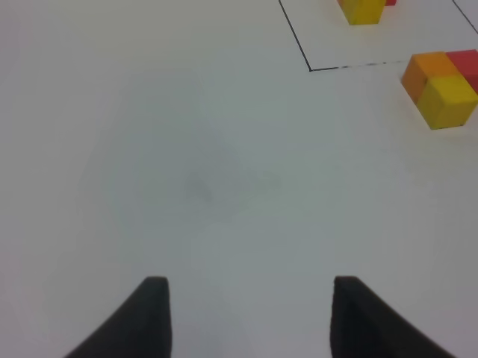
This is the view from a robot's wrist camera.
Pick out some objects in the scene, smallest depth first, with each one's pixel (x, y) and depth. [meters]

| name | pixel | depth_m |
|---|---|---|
| yellow block | [445, 102] | 0.472 |
| orange block | [421, 67] | 0.505 |

